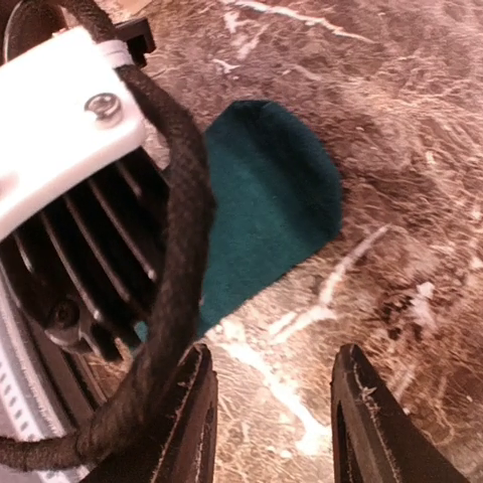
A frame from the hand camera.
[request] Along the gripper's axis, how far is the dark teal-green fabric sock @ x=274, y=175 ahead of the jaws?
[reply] 9.7cm
